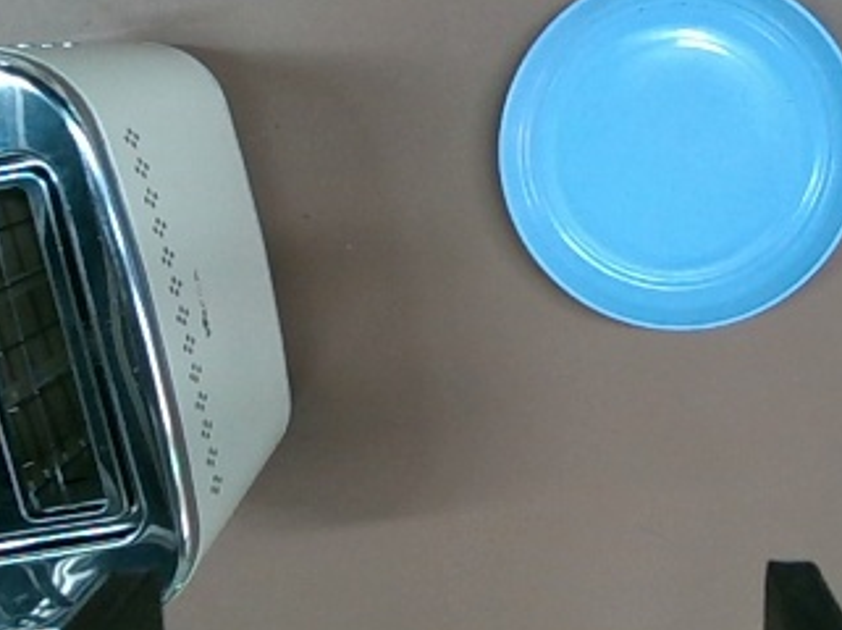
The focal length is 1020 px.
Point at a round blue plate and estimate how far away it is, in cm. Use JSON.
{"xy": [680, 137], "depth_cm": 56.5}
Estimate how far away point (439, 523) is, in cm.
61.7
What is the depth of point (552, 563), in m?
0.62
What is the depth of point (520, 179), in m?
0.56
